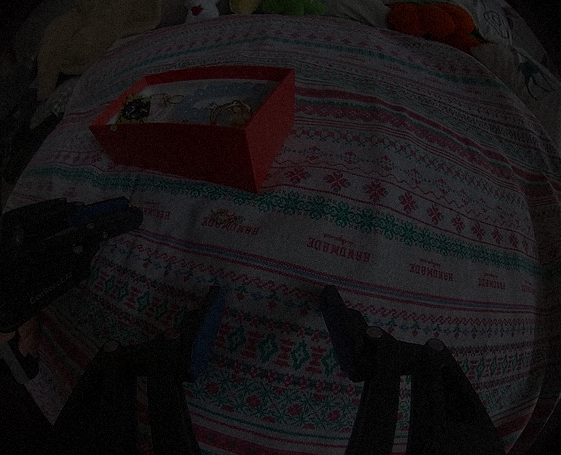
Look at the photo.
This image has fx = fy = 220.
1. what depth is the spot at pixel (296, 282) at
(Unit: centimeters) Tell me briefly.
Its depth is about 12.7 centimeters.
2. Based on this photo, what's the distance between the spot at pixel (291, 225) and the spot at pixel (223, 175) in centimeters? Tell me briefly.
Just about 5.9 centimeters.
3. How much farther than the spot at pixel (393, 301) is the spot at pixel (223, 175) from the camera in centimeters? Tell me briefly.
That's about 2.8 centimeters.
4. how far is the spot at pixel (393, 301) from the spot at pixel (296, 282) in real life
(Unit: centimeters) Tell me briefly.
About 6.4 centimeters apart.
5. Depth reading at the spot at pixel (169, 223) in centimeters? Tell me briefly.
Looks like 14.9 centimeters.
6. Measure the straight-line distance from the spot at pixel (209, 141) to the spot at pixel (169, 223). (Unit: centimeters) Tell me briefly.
It comes to 6.9 centimeters.
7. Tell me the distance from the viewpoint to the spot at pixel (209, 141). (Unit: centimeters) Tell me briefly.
Approximately 12.1 centimeters.
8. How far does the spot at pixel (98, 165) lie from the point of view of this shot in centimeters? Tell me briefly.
17.8 centimeters or so.
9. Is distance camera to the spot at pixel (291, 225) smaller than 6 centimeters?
No.
